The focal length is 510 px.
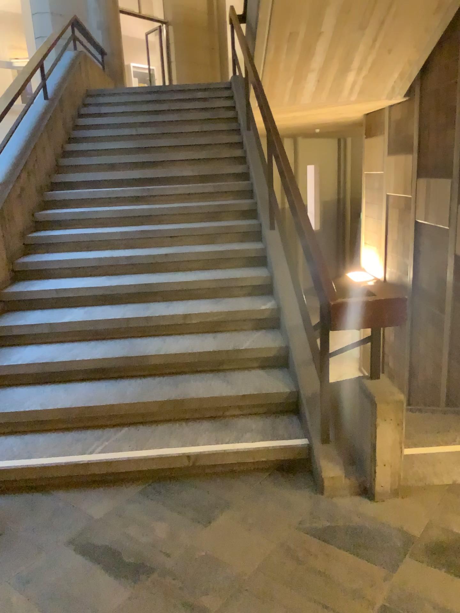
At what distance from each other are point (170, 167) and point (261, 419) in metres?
2.97

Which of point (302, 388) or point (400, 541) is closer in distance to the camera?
point (400, 541)

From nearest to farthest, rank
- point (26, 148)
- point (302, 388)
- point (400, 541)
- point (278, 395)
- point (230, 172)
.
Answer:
1. point (400, 541)
2. point (302, 388)
3. point (278, 395)
4. point (26, 148)
5. point (230, 172)

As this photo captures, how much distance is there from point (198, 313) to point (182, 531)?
5.17ft

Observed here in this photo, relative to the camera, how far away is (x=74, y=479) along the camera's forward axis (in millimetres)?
2541

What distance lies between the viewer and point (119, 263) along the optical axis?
3869 millimetres

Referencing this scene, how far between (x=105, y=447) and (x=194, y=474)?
0.47 meters

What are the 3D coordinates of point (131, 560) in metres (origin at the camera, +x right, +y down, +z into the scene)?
(-0.39, 1.04, 2.03)

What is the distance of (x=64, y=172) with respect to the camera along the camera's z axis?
16.2 feet

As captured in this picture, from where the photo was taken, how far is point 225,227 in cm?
433

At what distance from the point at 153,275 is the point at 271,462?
1737mm

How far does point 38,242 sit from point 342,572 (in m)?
3.30

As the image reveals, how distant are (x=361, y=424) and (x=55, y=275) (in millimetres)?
2448

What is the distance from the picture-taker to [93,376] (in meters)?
3.07

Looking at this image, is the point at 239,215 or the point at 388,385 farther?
the point at 239,215

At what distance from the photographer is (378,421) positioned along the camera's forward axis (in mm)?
2250

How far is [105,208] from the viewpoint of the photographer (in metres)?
4.43

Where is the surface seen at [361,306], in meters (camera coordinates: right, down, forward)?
(0.55, 0.03, 2.10)

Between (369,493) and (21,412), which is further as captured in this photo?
(21,412)

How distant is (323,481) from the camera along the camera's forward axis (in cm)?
243

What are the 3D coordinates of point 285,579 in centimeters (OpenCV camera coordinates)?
(21, 105, 190)

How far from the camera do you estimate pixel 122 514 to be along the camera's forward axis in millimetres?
2295

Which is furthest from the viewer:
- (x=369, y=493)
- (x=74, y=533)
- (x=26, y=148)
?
(x=26, y=148)
